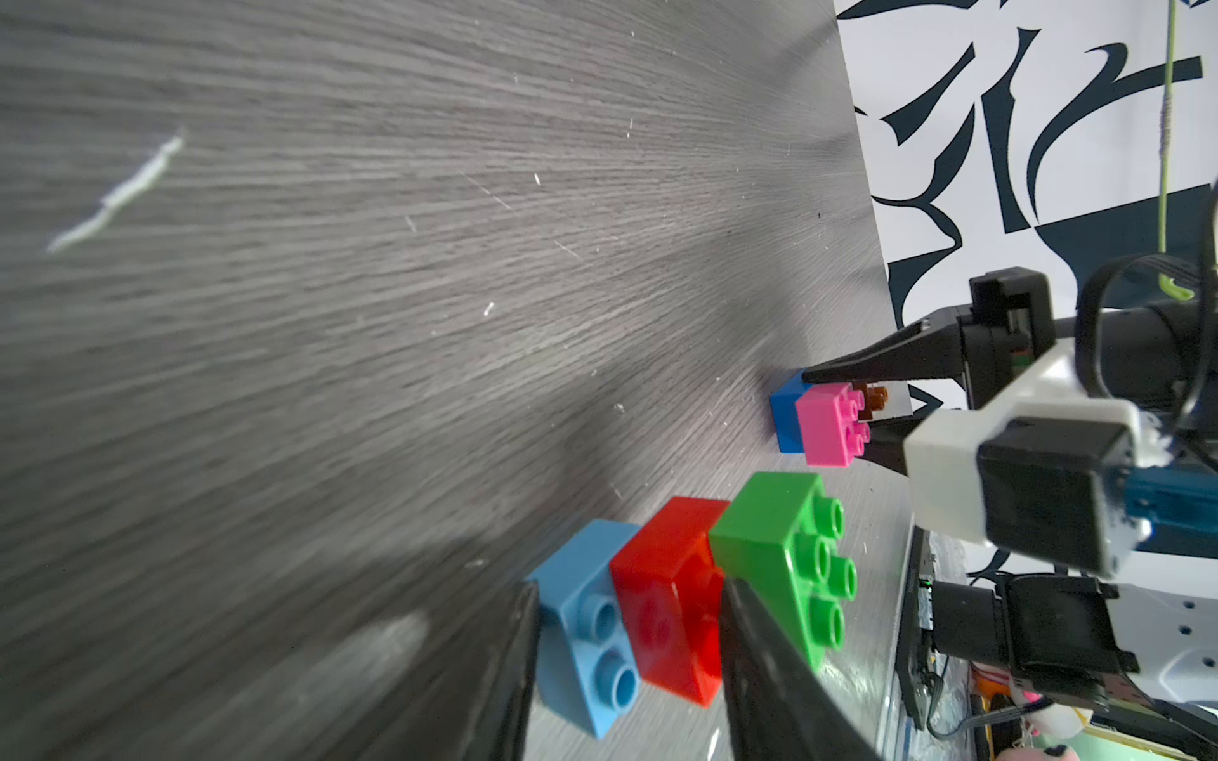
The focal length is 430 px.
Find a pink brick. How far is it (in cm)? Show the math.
Position in the image: (835, 437)
Endpoints: (800, 430), (857, 421)
Span in pixels = √((857 - 800)² + (430 - 421)²) = 58 px
Real span ≈ 2.7 cm
Depth = focal length × real span / span in pixels = 430 × 2.7 / 58 = 20.0 cm
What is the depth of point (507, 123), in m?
0.113
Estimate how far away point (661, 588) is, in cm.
8.8
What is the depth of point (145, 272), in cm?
6.1
